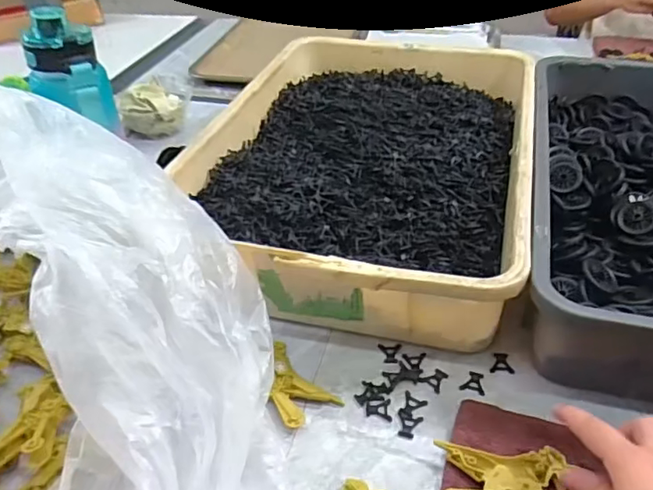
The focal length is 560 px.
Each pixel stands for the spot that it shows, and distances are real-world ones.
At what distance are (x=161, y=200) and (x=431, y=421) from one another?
0.269 metres

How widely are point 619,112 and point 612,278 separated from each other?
1.165 feet

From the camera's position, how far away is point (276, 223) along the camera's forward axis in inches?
21.97

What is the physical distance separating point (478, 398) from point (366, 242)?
179mm

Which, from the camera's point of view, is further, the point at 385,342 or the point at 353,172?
the point at 353,172

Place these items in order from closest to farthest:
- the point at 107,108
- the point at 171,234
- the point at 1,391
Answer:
the point at 171,234
the point at 1,391
the point at 107,108

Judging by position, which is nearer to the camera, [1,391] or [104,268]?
[104,268]

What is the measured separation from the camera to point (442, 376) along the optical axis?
18.71 inches

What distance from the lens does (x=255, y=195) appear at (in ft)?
1.894

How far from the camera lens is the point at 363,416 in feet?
1.476

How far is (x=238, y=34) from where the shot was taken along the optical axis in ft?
3.754

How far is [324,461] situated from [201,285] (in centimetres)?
16.1

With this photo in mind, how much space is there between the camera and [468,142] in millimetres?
668

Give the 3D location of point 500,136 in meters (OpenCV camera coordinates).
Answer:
(0.215, -0.135, 0.687)

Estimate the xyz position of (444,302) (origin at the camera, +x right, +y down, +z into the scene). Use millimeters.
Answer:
(97, 47, 458)

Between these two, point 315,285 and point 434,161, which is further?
point 434,161

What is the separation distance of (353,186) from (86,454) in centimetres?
36.1

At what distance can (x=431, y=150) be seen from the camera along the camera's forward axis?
649 millimetres

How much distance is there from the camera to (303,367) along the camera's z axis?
49.1cm

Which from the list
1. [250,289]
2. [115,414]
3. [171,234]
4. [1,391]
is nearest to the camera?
[115,414]

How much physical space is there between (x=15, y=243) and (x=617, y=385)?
1.603ft

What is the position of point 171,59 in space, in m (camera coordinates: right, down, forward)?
(-0.299, -0.357, 1.097)

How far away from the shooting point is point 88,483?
38.8 centimetres
